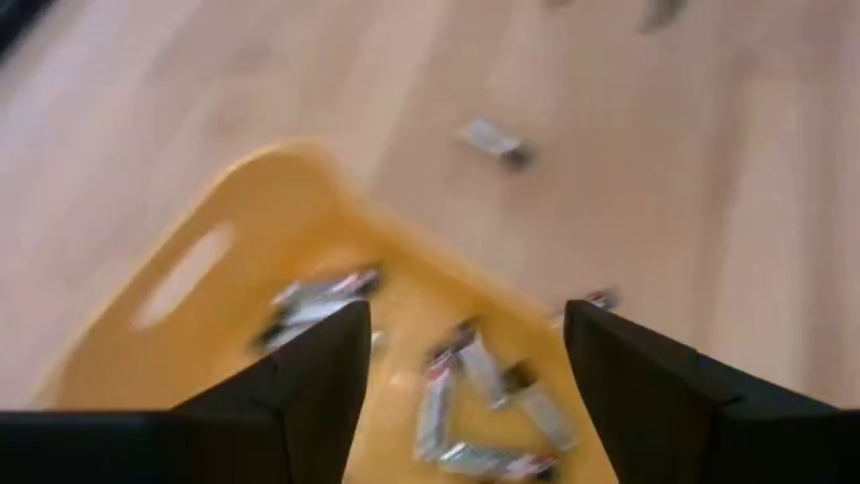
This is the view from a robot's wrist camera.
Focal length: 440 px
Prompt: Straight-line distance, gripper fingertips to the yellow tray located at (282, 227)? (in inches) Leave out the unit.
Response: 5.6

